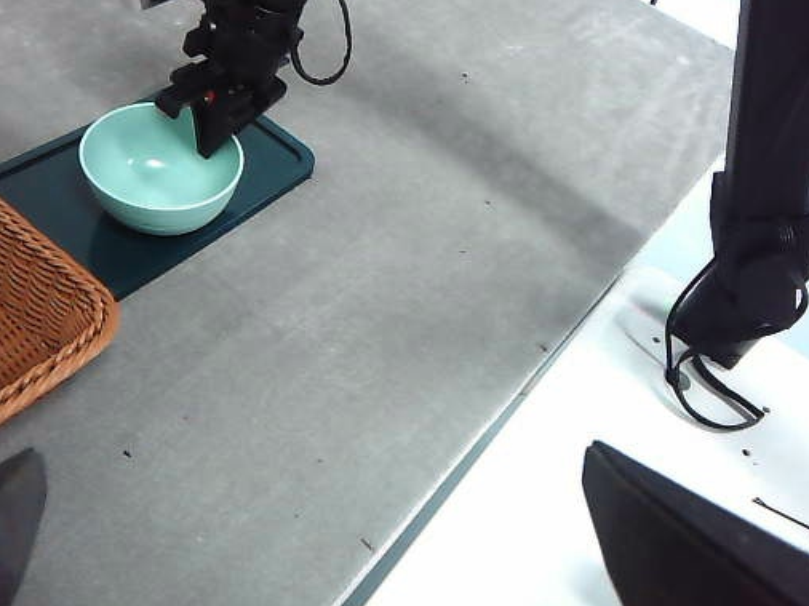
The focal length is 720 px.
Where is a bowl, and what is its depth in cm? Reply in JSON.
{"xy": [159, 170], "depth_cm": 59.7}
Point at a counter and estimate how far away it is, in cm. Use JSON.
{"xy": [434, 226], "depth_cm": 63.1}
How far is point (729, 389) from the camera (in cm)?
56.0
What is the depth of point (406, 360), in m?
0.53
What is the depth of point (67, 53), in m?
0.70
